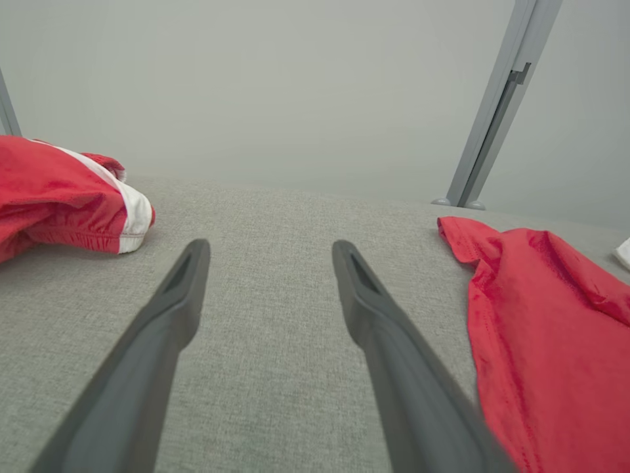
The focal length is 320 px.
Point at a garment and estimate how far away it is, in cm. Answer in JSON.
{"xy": [17, 192], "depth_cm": 20.0}
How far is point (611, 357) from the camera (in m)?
0.181
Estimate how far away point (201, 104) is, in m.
0.625
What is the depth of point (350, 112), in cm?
58.8
